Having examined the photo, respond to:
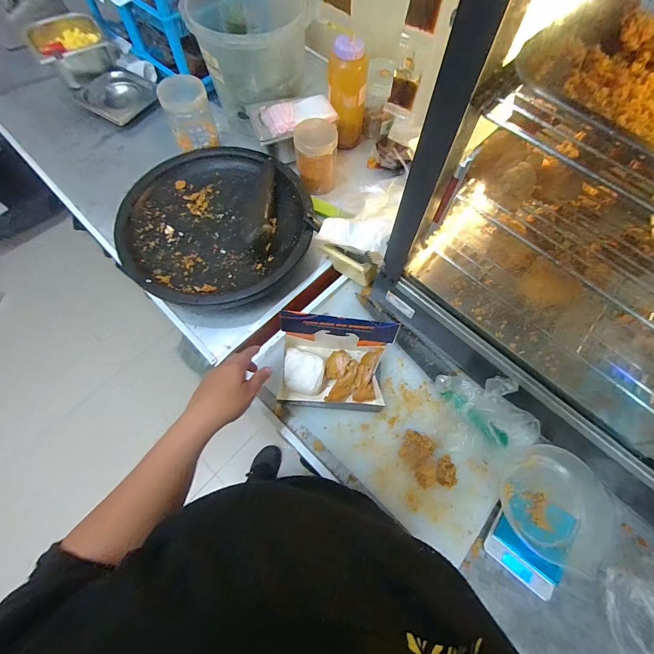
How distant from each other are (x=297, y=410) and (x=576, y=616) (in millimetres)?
492

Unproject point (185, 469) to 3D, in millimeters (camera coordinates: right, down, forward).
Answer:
(-168, 169, 423)

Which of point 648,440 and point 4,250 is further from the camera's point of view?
point 4,250

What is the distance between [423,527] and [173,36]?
1076mm

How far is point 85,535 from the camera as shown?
1.227 ft

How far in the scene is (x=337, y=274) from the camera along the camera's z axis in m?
0.727

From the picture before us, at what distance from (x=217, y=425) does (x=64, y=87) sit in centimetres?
97.3

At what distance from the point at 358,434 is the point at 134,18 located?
1.064m

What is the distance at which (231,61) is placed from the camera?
726 millimetres

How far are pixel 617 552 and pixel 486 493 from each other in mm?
202

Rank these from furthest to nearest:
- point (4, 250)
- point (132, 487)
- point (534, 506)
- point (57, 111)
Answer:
point (4, 250), point (57, 111), point (534, 506), point (132, 487)

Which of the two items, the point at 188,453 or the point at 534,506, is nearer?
the point at 188,453

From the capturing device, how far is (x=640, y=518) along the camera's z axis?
0.556 meters

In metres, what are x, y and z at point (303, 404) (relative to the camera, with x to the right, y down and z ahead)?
(-0.039, 0.130, 0.591)

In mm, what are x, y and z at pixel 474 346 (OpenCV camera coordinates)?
(244, 32, 562)

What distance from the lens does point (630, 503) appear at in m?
0.563

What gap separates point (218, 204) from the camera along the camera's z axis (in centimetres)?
71.9

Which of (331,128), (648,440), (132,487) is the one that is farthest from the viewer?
(331,128)

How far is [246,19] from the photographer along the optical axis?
2.594ft

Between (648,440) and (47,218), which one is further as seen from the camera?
(47,218)

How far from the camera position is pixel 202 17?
0.741 m

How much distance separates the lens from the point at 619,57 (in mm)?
336

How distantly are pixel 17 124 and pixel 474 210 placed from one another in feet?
3.516
